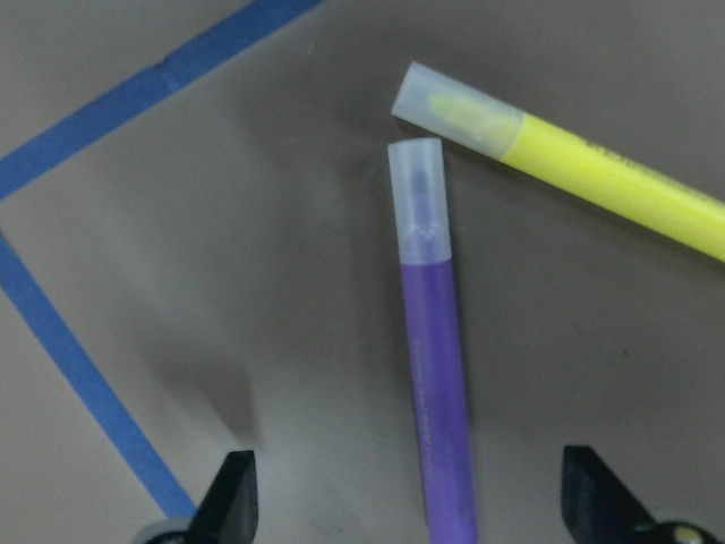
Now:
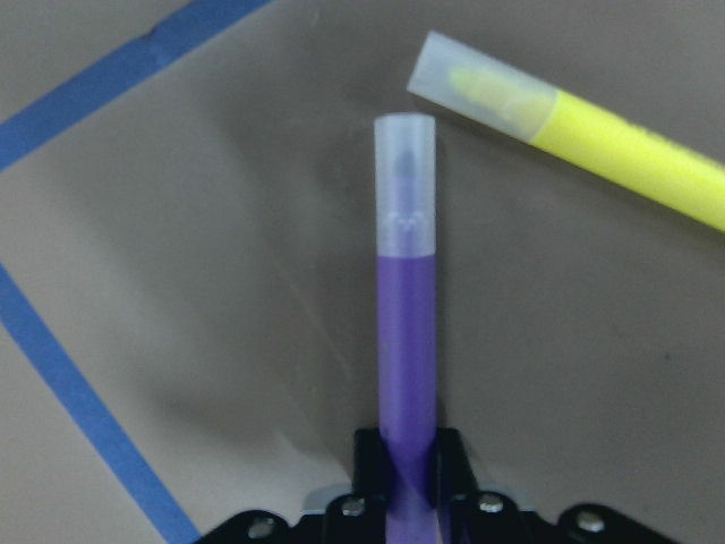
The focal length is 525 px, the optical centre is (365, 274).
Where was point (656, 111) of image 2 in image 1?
[615, 133]
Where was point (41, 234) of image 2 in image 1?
[62, 239]
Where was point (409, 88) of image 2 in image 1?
[393, 112]
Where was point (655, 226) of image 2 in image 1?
[615, 235]
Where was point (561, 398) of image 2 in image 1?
[531, 391]
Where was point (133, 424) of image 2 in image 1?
[141, 412]
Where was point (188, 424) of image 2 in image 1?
[192, 413]
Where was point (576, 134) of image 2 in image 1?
[540, 153]
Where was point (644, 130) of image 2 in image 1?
[602, 150]
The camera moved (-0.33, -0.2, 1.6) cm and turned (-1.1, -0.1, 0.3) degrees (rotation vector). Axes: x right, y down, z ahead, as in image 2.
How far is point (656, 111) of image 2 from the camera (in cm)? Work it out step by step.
Same point in image 1: (615, 133)
Lens distortion: small
Without the rotation = (615, 133) rotated by (1.1, 0.1, -0.3) degrees = (617, 121)
Disparity in x = 617 - 656 = -39 px
Pixels from centre = 617 - 365 = 252 px
Depth = (focal length * move right - pixels from centre * move ahead) / disparity = (525 * (-0.33) - 252 * 1.6) / (-39) = (-173.25 - 403.2) / (-39) = -576.45 / (-39) = 14.8 cm
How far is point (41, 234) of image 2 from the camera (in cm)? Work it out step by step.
Same point in image 1: (62, 239)
Lens distortion: small
Without the rotation = (62, 239) rotated by (1.1, 0.1, -0.3) degrees = (63, 230)
Disparity in x = 63 - 41 = 22 px
Pixels from centre = 63 - 365 = -302 px
Depth = (focal length * move right - pixels from centre * move ahead) / disparity = (525 * (-0.33) - (-302) * 1.6) / 22 = (-173.25 - (-483.2)) / 22 = 309.95 / 22 = 14.1 cm
